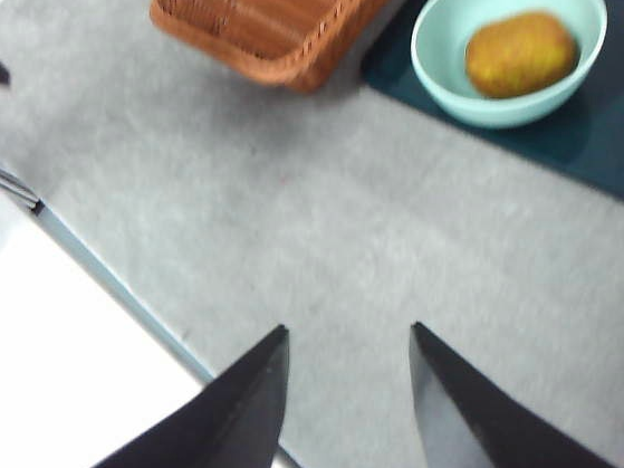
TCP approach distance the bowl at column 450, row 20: 295 millimeters
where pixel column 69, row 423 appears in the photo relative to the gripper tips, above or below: below
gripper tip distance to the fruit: 274 millimeters
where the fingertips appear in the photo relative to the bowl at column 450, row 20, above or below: below
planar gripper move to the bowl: right: 76 millimeters, up: 74 millimeters
